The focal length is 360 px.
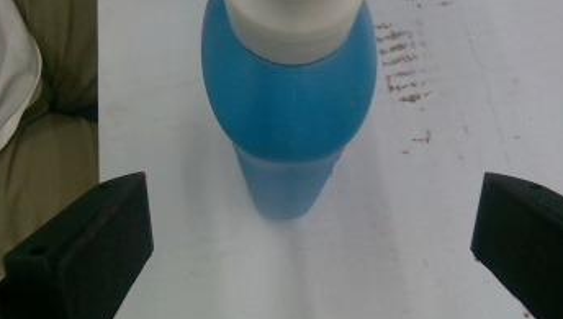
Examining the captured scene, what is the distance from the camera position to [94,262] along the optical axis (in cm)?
6.6

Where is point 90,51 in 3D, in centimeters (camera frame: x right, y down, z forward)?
(-22.9, -13.0, 42.5)

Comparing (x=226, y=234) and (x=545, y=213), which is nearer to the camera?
(x=545, y=213)

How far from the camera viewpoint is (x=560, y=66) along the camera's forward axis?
0.287m

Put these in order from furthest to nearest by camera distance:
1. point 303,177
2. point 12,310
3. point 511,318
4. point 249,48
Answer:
1. point 511,318
2. point 303,177
3. point 249,48
4. point 12,310

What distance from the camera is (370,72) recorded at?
0.330 feet

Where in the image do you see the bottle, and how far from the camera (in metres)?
(292,94), 0.091 metres

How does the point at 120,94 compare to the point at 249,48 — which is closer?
the point at 249,48

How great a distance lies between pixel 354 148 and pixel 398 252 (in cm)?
8.1

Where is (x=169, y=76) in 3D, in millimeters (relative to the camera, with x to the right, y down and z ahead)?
(-88, -65, 279)

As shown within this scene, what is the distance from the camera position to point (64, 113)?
0.455 m

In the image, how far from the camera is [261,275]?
241mm

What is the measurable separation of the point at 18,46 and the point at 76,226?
1.308 ft

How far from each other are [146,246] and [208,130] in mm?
187

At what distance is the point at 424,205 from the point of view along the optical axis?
0.257m

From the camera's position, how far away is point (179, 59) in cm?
28.2

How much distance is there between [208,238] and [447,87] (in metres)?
0.215

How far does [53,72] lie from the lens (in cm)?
41.3
